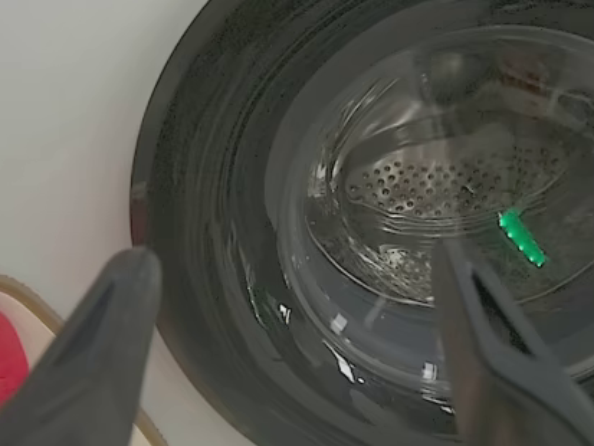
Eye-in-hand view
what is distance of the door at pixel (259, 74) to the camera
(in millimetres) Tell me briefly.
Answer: Roughly 410 mm.
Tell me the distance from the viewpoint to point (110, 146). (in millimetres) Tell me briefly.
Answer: Depth: 470 mm.
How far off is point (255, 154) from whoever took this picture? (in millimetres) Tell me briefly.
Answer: Looks like 454 mm.
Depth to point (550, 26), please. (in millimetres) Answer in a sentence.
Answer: It's about 415 mm away.
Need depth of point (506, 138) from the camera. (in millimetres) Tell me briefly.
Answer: Depth: 485 mm.
